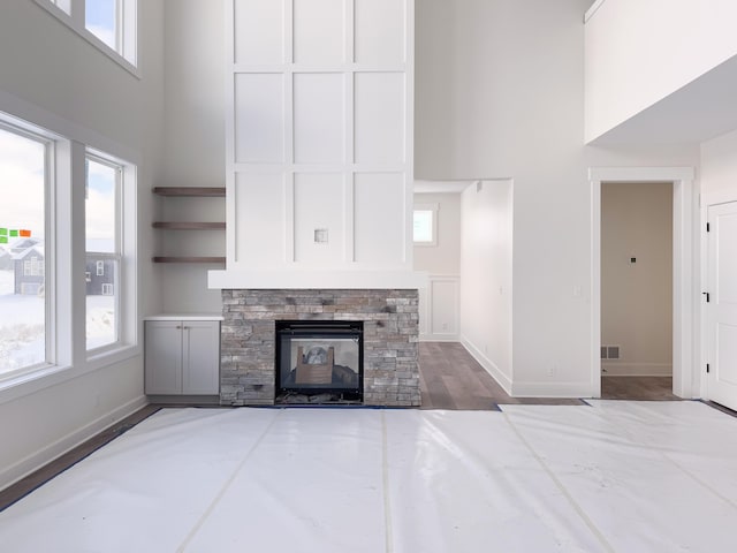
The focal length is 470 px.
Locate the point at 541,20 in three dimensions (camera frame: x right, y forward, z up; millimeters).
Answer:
(1819, 4984, 2689)

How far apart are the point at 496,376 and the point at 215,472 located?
11.8ft

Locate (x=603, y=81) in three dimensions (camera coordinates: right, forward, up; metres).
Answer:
(2.24, 4.53, 1.86)

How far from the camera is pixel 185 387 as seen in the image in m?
4.66

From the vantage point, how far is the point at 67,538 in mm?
2357

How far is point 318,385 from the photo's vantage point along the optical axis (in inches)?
187

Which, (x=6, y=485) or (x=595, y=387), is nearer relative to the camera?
(x=6, y=485)

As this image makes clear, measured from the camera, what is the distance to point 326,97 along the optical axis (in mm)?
4547

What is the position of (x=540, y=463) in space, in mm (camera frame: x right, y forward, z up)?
(1182, 3260, -1284)

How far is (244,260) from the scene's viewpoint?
15.0ft

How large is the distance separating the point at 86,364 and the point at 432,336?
5.83 m

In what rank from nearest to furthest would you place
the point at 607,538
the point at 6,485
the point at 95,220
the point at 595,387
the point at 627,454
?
the point at 607,538 → the point at 6,485 → the point at 627,454 → the point at 95,220 → the point at 595,387

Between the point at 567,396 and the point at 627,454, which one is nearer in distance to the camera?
the point at 627,454

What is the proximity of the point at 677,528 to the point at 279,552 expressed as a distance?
205cm

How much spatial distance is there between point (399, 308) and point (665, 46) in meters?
2.96

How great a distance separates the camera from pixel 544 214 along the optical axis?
5008 mm

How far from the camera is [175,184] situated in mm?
5113

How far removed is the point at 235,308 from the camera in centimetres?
459

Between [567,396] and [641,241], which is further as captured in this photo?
[641,241]

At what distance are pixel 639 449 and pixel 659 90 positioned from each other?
2.69 metres

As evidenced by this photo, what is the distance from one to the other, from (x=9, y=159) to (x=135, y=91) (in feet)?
5.48

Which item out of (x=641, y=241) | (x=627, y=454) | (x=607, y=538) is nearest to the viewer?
(x=607, y=538)

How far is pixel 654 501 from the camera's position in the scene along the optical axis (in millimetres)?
2750
